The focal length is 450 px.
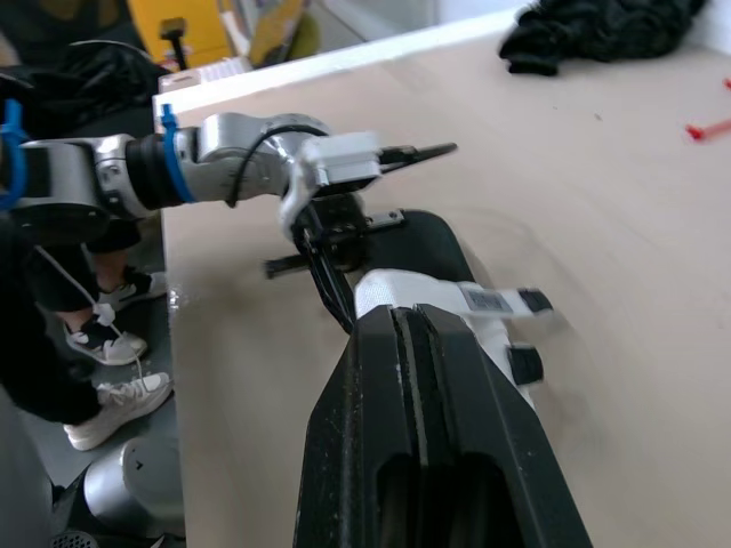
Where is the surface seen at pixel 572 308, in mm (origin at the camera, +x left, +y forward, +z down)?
(-148, 319, 25)

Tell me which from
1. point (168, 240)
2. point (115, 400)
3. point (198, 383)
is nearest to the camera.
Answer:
point (198, 383)

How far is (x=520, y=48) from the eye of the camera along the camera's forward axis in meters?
0.657

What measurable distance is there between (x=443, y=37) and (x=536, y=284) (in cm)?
62.9

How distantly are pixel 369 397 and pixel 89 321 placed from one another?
1218 mm

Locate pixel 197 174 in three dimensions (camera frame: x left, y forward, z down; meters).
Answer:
(0.130, 0.343, -0.077)

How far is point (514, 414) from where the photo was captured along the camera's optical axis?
0.064 m

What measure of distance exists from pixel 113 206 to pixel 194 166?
0.076 m

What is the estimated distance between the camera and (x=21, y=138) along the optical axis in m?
0.310

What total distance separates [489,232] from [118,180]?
304 mm

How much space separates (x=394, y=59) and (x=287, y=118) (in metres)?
0.475

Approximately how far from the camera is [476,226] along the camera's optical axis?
399 mm

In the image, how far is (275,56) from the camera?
2.913 feet

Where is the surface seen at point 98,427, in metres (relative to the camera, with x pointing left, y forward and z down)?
(0.598, 0.993, 0.343)

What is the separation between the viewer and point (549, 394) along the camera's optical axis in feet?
0.889

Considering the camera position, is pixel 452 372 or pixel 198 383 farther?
pixel 198 383

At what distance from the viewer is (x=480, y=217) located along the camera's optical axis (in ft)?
1.333

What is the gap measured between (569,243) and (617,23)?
1.515 ft

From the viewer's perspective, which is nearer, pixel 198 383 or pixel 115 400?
pixel 198 383

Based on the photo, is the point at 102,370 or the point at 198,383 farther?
the point at 102,370

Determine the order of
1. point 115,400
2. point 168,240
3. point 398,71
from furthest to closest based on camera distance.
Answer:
point 115,400
point 398,71
point 168,240

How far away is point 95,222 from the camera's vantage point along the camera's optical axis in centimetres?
35.1

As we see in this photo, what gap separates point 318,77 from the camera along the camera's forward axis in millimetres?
724
